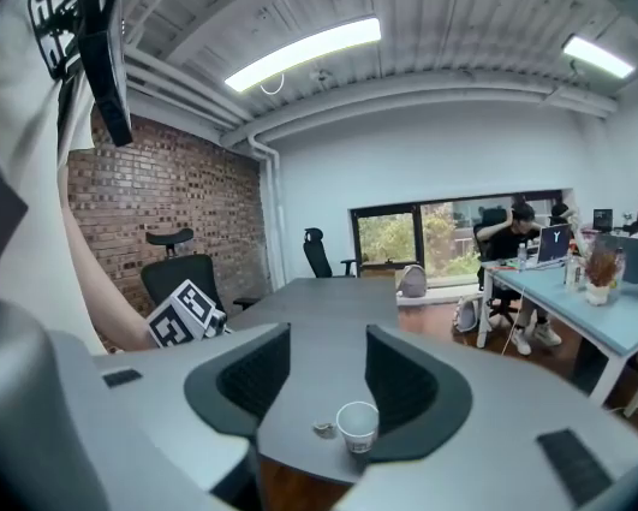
Prompt: Say the depth of the spot at pixel (x=191, y=309). Tell me briefly.
Response: The camera is 0.21 m from the spot at pixel (x=191, y=309).

Prompt: Say the depth of the spot at pixel (x=258, y=161). Tell me briefly.
Response: The camera is 2.59 m from the spot at pixel (x=258, y=161).

Prompt: Say the depth of the spot at pixel (x=350, y=136). Tell me briefly.
Response: The camera is 2.02 m from the spot at pixel (x=350, y=136).

Prompt: Say the depth of the spot at pixel (x=412, y=245). Tell me briefly.
Response: The camera is 2.23 m from the spot at pixel (x=412, y=245).

Prompt: Say the depth of the spot at pixel (x=292, y=156). Tell me briefly.
Response: The camera is 2.35 m from the spot at pixel (x=292, y=156).

Prompt: Say the depth of the spot at pixel (x=184, y=310). Tell me briefly.
Response: The camera is 0.19 m from the spot at pixel (x=184, y=310).

